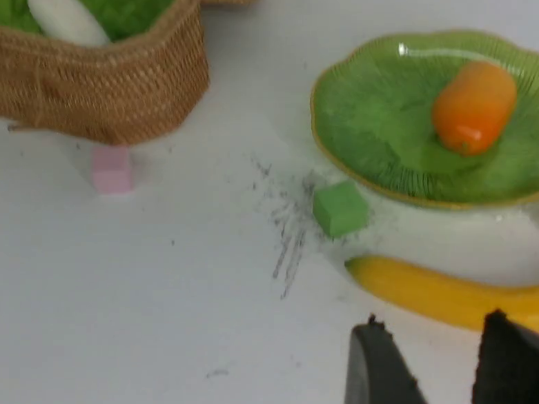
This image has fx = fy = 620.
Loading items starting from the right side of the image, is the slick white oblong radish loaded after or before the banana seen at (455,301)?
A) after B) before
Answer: A
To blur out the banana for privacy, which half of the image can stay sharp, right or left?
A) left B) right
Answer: A
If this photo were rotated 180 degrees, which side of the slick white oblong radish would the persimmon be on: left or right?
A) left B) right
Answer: A
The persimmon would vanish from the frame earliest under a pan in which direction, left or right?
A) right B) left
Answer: B
